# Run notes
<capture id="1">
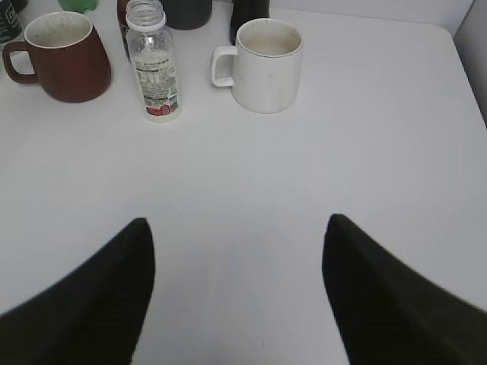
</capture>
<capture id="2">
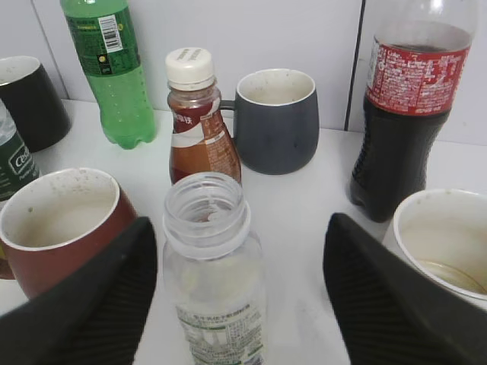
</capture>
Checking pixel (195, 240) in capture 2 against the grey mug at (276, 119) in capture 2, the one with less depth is pixel (195, 240) in capture 2.
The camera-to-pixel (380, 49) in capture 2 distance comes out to 24.4 cm.
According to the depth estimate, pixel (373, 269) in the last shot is 8.7 cm from the camera.
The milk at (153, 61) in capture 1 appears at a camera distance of 39.4 cm.
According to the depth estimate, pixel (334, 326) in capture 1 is 32.9 cm from the camera.
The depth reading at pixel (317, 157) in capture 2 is 40.0 cm.
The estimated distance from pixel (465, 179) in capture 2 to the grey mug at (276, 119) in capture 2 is 19.3 cm.
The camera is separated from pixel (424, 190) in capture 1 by 42.0 cm.
